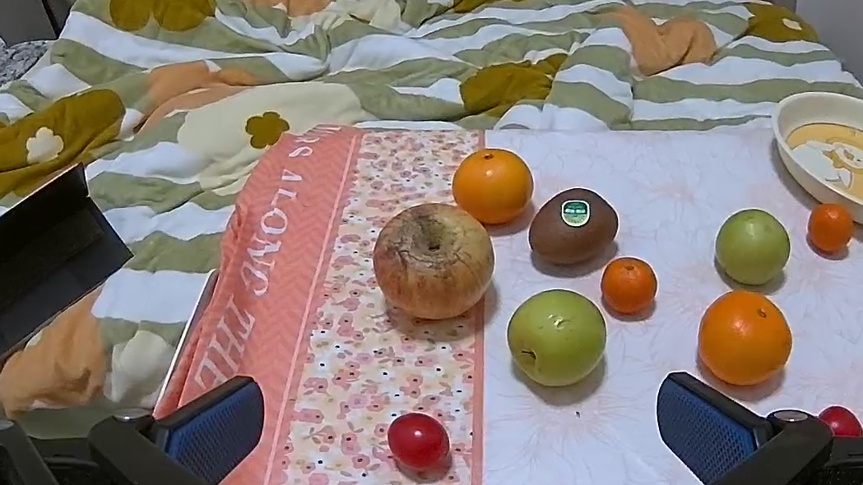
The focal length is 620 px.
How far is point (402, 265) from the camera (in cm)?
34.8
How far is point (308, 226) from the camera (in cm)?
45.5
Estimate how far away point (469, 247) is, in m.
0.357
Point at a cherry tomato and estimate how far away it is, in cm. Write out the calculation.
Location: (419, 442)
Endpoints: (392, 453), (443, 428)
Size in pixels = sqrt((443 - 392)^2 + (453 - 428)^2) = 57 px
Actual size: about 2.9 cm
Distance from the camera = focal length * actual size / size in pixels = 620 * 2.9 / 57 = 31.5 cm
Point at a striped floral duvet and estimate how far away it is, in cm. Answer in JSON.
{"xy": [339, 63], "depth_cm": 106.4}
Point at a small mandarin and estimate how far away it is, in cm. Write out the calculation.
Location: (628, 284)
Endpoints: (627, 317), (630, 257)
Size in pixels = sqrt((630 - 627)^2 + (317 - 257)^2) = 60 px
Actual size: about 3.7 cm
Distance from the camera = focal length * actual size / size in pixels = 620 * 3.7 / 60 = 38.2 cm
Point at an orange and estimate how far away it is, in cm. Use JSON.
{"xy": [492, 186], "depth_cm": 42.7}
